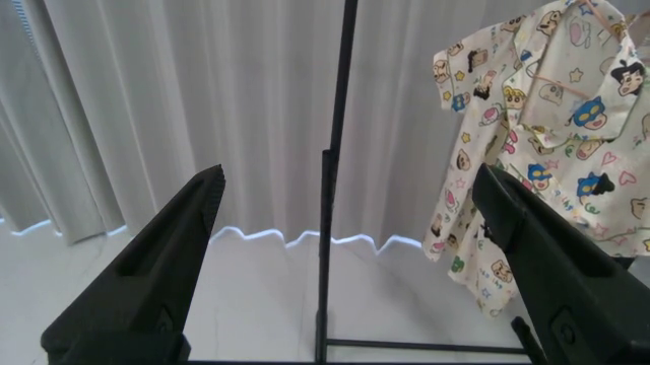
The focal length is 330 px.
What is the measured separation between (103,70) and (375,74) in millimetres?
936

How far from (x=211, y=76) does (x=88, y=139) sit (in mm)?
552

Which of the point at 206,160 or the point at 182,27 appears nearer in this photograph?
the point at 182,27

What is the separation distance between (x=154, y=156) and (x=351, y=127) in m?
0.77

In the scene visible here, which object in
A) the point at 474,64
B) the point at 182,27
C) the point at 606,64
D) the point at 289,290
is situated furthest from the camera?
the point at 289,290

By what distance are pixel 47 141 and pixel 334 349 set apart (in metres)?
1.30

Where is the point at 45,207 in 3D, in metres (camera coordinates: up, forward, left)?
(-0.097, 1.376, 1.183)

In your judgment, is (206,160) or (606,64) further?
(206,160)

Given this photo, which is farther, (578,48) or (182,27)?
(182,27)

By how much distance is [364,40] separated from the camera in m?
1.11

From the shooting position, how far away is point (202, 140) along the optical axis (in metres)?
1.26

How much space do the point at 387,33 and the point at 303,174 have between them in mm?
621

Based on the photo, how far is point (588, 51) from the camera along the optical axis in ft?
1.73

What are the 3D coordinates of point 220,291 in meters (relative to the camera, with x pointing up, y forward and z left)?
(-0.405, 1.238, 0.390)

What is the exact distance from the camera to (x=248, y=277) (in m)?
1.30

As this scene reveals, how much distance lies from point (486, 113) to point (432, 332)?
81.7 cm

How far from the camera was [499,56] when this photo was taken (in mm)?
637

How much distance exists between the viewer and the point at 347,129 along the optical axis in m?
1.27

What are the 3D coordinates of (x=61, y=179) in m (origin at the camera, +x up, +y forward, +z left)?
(0.018, 1.300, 1.053)

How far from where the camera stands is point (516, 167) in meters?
0.64

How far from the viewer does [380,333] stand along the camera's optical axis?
1.13 meters

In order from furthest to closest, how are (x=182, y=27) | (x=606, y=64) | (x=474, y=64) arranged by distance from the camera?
(x=182, y=27), (x=474, y=64), (x=606, y=64)

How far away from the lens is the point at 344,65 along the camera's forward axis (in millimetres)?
575
